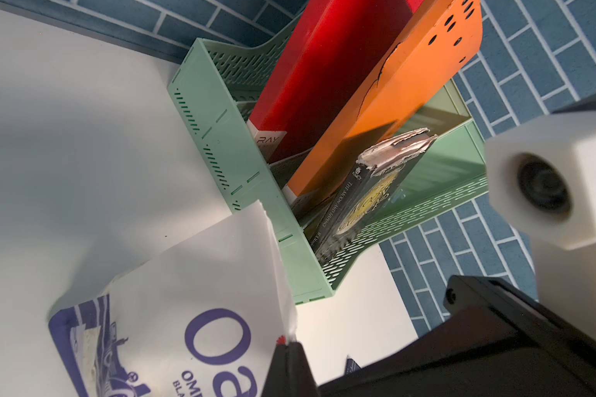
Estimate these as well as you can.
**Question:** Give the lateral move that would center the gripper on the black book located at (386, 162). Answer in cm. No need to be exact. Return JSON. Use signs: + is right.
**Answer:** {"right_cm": 9}

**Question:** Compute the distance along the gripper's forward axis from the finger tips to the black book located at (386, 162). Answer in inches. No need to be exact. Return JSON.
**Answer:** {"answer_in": 7}

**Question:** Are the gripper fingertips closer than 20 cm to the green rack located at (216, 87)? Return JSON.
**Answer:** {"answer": false}

